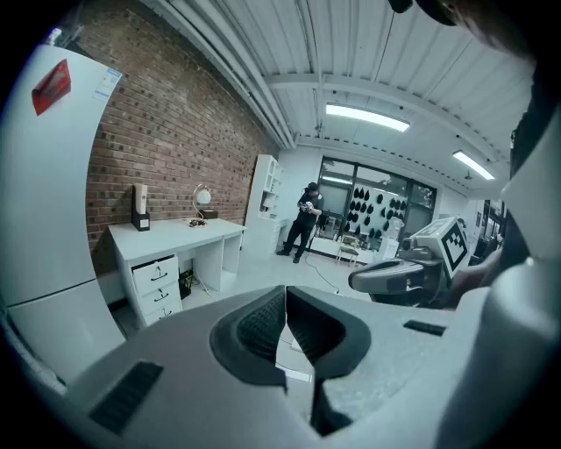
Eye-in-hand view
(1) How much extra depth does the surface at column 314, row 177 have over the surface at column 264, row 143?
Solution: 71cm.
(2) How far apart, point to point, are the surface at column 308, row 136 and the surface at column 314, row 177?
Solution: 108cm.
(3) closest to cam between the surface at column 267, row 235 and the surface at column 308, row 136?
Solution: The surface at column 267, row 235.
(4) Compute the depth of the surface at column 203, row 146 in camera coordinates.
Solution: 124cm.
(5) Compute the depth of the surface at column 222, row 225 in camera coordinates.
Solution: 137cm.
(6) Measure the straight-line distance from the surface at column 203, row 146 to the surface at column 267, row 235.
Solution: 170cm.
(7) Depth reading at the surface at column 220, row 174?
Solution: 164cm.
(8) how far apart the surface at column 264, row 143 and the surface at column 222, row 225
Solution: 199cm.
